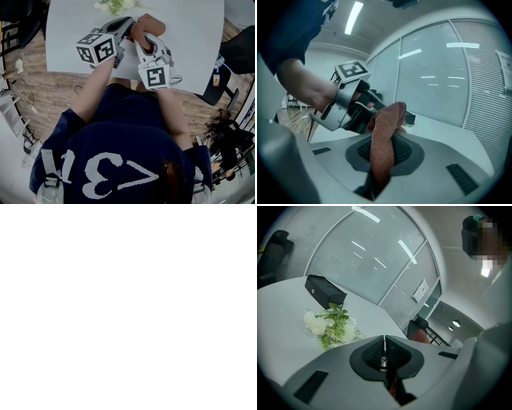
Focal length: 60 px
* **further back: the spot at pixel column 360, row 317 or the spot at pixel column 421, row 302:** The spot at pixel column 421, row 302.
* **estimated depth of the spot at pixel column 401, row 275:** 849 millimetres.
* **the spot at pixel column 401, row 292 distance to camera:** 992 millimetres.
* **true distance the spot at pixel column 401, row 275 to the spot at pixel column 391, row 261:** 268 millimetres.
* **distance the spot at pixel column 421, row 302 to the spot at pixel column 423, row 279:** 567 millimetres.
